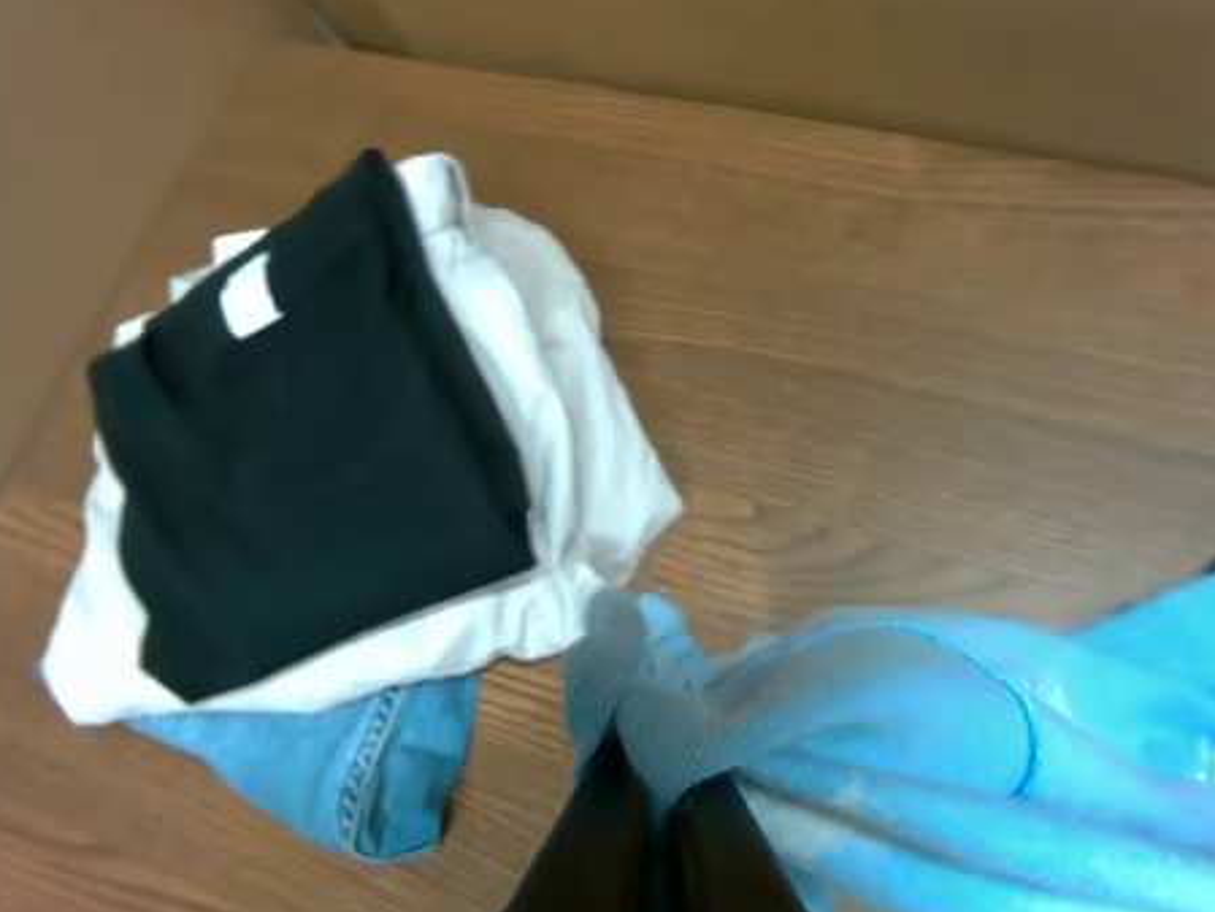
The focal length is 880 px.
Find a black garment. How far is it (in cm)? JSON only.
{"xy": [315, 458], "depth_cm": 39.9}
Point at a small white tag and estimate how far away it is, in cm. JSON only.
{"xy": [247, 301], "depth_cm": 40.7}
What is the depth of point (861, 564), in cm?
45.8
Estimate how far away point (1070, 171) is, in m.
0.515
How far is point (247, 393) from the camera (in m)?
0.415
